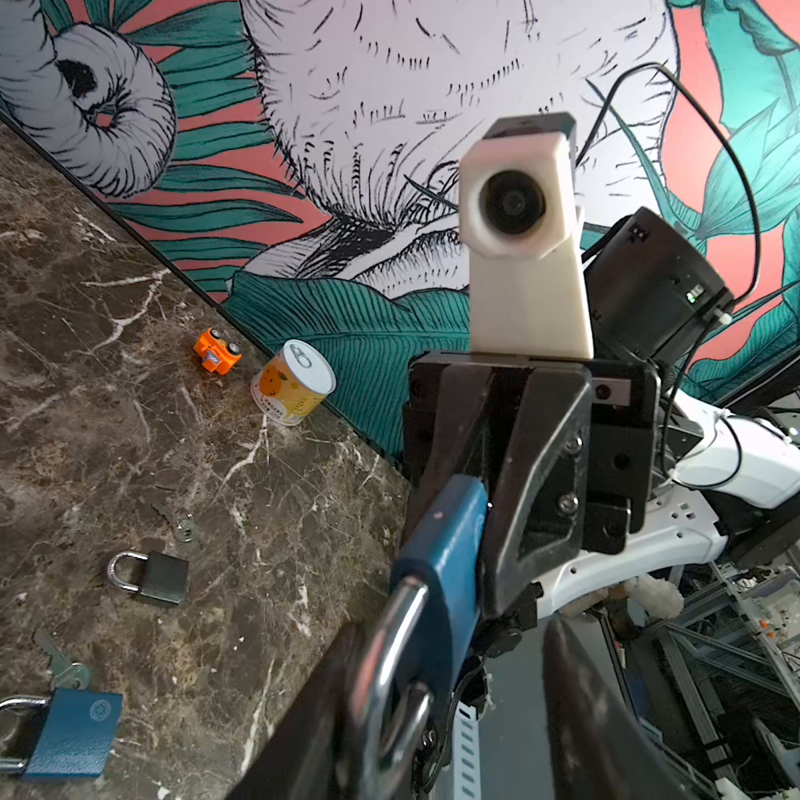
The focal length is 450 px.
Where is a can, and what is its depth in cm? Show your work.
Pixel: (292, 385)
Edges: (263, 412), (321, 354)
Span in pixels = √((321 − 263)² + (412 − 354)²) = 82 px
Actual span ≈ 9.3 cm
Depth = focal length × actual span / span in pixels = 450 × 9.3 / 82 = 51.0 cm
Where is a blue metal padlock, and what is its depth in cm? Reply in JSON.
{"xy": [83, 715], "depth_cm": 24.7}
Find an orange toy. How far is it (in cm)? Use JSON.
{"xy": [221, 354], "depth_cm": 48.7}
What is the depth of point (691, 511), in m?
0.40
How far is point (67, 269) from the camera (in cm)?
42.8
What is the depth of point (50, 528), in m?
0.30
